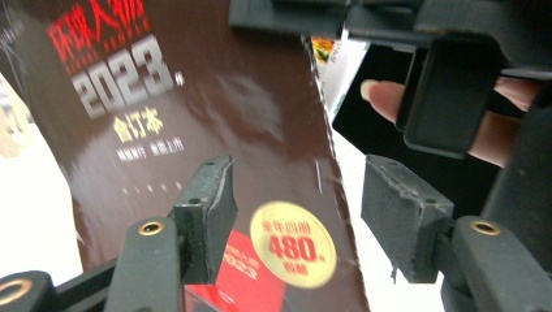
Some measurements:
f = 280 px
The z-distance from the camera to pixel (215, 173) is 9.0cm.
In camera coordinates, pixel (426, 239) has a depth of 7.1cm.
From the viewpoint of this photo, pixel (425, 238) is 7.1cm away.
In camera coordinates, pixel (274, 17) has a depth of 11.0cm.
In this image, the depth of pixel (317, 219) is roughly 13.1cm.
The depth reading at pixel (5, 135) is 27.9cm.
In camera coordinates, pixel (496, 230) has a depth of 6.2cm.
